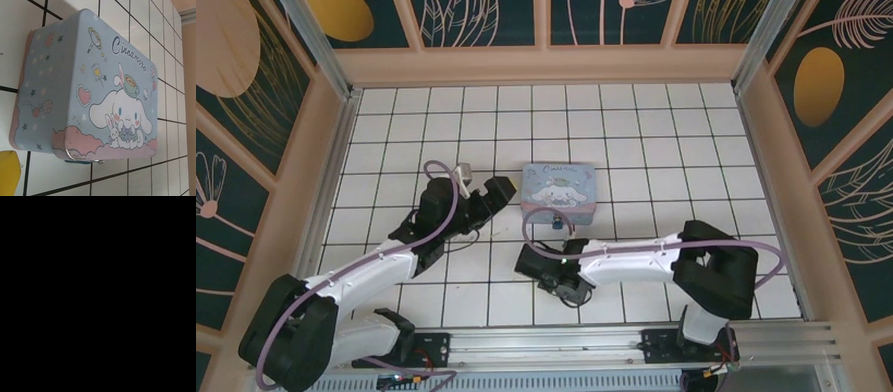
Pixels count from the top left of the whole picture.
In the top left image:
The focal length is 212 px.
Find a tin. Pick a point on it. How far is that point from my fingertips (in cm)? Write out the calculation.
Where the fingertips would meet: pixel (116, 160), depth ≈ 9.4 cm
Tin: pixel (87, 88), depth ≈ 17.6 cm
Ahead = object depth - fingertip depth = 17.6 - 9.4 = 8.2 cm
Right of the fingertips ≈ -2.3 cm
Down from the fingertips ≈ -3.0 cm
Distance = sqrt(ahead^2 + right^2 + down^2) = sqrt(8.2^2 + (-2.3)^2 + (-3.0)^2) = 9.0 cm
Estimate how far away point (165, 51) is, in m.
0.598
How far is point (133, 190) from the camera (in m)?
0.368
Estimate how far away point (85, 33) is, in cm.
18.0
